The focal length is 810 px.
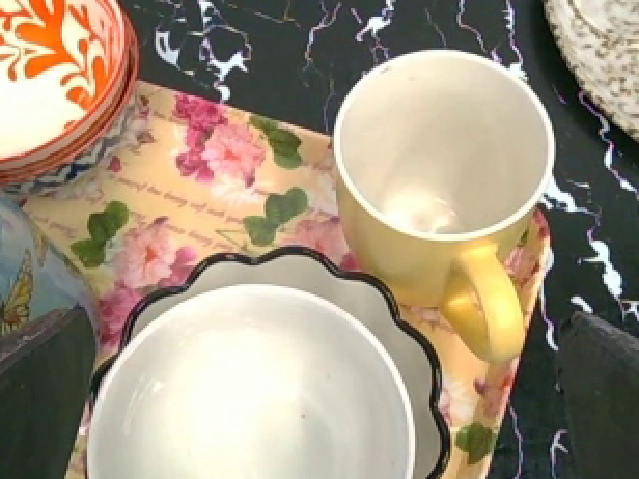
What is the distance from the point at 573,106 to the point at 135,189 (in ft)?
0.752

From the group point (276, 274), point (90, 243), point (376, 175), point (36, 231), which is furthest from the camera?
point (90, 243)

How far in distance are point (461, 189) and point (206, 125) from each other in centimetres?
14.0

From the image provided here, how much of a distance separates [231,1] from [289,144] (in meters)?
0.106

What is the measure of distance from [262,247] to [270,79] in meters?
0.101

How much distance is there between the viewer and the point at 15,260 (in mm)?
284

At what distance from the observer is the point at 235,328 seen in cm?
31.5

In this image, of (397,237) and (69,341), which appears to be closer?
(69,341)

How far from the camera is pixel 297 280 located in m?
0.335

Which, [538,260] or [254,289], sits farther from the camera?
[538,260]

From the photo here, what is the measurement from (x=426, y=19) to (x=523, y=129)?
0.162 meters

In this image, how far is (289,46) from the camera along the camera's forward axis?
0.444 m

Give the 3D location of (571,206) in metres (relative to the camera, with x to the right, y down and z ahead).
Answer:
(0.124, -0.016, 0.396)

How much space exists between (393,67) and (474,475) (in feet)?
0.558

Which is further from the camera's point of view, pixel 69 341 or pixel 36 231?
pixel 36 231

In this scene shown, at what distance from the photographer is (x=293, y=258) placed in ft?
1.116

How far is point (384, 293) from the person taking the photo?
1.087 feet

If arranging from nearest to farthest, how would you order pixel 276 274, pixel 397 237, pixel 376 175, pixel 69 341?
pixel 69 341 < pixel 397 237 < pixel 276 274 < pixel 376 175

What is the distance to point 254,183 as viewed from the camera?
0.406 meters

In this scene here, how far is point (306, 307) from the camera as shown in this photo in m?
0.302

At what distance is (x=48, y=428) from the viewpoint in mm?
129

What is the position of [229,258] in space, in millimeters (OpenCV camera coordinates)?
(-38, 8, 341)

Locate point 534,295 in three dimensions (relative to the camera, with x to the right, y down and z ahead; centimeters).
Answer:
(9.6, 2.5, 36.0)
